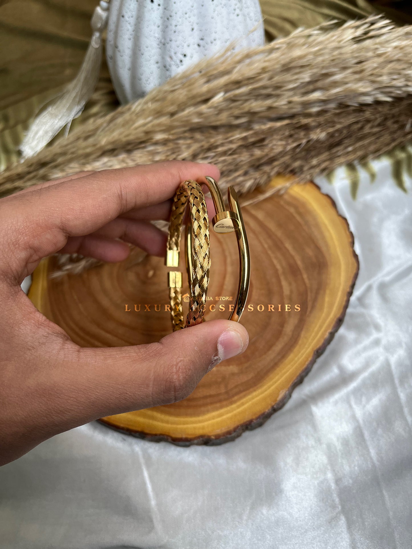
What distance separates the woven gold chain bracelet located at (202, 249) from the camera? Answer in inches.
Around 8.8 inches.
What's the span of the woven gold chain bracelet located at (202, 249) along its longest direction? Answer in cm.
Around 6.1 centimetres.
